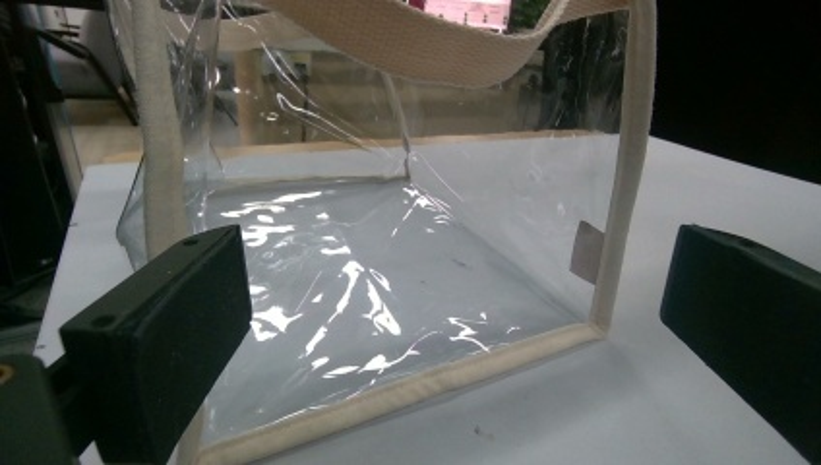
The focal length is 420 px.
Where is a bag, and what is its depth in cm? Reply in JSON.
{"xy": [421, 171], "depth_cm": 43.7}
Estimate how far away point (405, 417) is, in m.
0.17
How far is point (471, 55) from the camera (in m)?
0.13
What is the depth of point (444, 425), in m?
0.16
